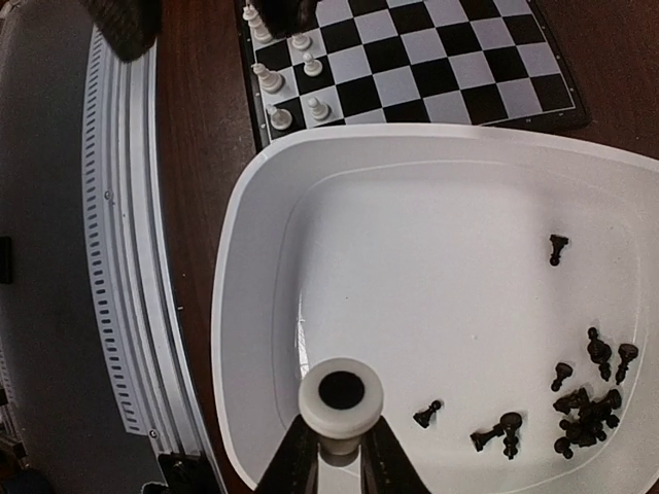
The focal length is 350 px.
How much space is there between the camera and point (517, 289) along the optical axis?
0.248m

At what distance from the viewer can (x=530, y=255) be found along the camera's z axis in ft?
0.808

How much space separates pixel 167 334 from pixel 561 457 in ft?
1.307

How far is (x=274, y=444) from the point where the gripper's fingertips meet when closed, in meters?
0.200

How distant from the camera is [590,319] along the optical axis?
23.3cm

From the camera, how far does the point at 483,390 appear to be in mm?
252

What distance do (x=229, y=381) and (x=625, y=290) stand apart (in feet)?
1.068

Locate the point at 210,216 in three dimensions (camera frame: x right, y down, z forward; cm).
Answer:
(-11.4, -2.6, 30.7)

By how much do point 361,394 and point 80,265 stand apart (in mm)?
414

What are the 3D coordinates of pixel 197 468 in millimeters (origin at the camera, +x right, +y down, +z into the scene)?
(-153, 250, 314)

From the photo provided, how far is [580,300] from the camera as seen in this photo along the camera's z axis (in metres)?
0.236

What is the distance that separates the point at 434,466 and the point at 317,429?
0.861 feet

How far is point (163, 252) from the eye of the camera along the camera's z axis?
1.044 feet

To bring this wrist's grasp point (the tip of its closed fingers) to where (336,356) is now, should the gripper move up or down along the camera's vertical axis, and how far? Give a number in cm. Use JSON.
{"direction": "down", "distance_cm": 3.8}

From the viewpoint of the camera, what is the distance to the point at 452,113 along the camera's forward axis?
247mm

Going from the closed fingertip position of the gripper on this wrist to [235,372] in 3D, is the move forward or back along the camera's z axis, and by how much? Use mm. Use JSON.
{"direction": "forward", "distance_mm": 136}

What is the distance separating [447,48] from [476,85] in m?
0.040

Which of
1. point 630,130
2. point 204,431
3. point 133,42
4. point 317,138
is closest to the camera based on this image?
point 133,42

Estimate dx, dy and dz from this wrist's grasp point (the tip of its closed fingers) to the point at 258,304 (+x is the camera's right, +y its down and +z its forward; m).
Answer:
(-0.058, -0.010, 0.161)

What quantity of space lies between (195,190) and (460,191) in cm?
23.6

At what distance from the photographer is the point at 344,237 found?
0.278 m

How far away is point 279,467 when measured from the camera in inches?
2.55

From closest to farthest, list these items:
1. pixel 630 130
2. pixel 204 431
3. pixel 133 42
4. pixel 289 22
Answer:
pixel 133 42 < pixel 289 22 < pixel 630 130 < pixel 204 431

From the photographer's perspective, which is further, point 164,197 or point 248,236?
point 164,197

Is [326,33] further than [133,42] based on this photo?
Yes

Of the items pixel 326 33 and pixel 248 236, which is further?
pixel 326 33

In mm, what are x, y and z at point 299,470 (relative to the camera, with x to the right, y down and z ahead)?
(-8, 50, 66)
